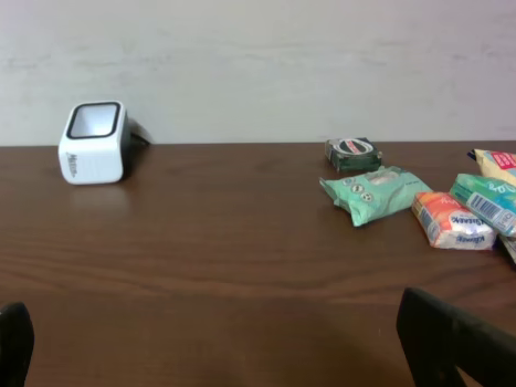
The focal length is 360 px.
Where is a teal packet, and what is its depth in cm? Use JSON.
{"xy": [372, 192], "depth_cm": 39.6}
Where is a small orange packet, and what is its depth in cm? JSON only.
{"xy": [454, 219], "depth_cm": 34.9}
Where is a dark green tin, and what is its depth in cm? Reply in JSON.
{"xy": [350, 154], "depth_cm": 49.9}
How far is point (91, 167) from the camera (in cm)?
50.6
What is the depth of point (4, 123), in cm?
64.9
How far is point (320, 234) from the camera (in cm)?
39.1
